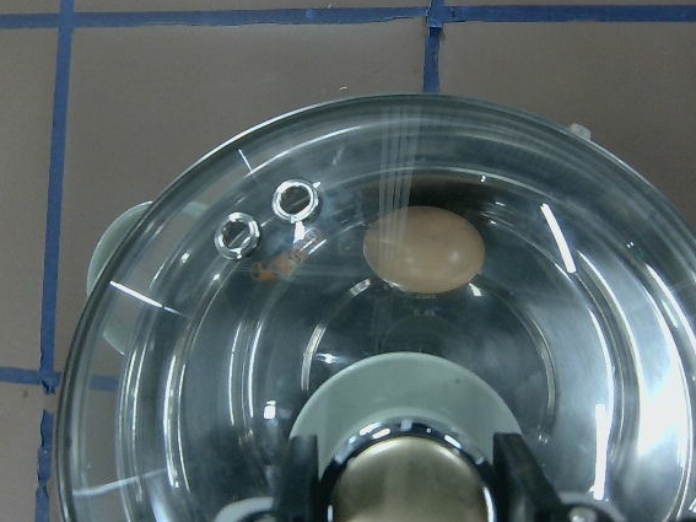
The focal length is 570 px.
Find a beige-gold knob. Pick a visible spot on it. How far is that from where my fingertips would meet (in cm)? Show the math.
Where the fingertips would meet: pixel (405, 470), depth ≈ 16.0 cm
Beige-gold knob: pixel (408, 500), depth ≈ 13.6 cm
Ahead = object depth − fingertip depth = 13.6 − 16.0 = -2.4 cm
Right of the fingertips ≈ -0.1 cm
Down from the fingertips ≈ -0.2 cm
Straight-line distance = √(ahead² + right² + down²) = √((-2.4)² + (-0.1)² + (-0.2)²) = 2.4 cm
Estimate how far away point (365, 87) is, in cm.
34.9
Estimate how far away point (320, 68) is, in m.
0.353
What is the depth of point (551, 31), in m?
0.335
